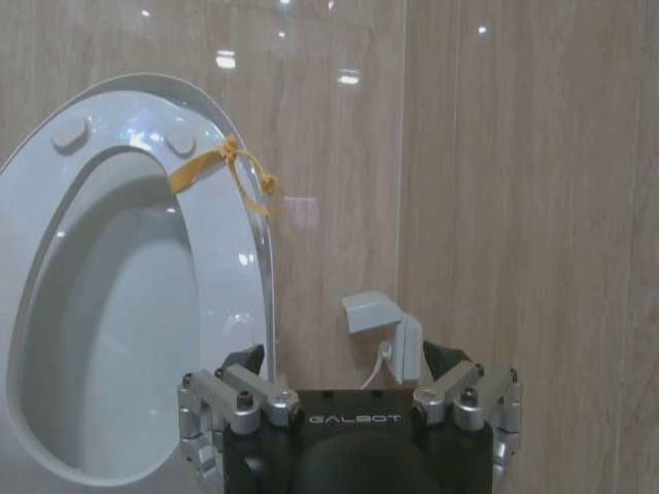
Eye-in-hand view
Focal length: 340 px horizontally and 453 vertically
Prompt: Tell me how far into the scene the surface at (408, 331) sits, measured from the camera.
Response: 65.0 cm.

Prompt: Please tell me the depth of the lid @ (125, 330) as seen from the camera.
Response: 46.9 cm.

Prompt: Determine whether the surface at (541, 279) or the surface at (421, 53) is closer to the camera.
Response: The surface at (541, 279).

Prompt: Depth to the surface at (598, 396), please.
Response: 29.3 cm.

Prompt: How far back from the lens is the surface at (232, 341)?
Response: 38.4 cm.

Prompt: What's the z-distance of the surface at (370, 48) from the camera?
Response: 79.9 cm.

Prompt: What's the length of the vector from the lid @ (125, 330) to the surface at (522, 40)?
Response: 60.5 cm.

